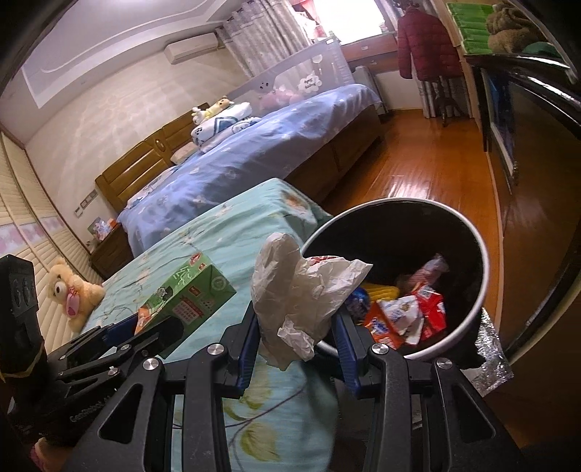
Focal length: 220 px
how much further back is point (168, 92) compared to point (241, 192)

Approximately 120.3 centimeters.

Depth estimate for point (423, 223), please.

23.5 centimeters.

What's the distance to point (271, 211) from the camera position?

Its depth is about 31.4 centimeters.

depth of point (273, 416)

About 11.8 centimeters from the camera.

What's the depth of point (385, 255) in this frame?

Maybe 28.0 centimeters.

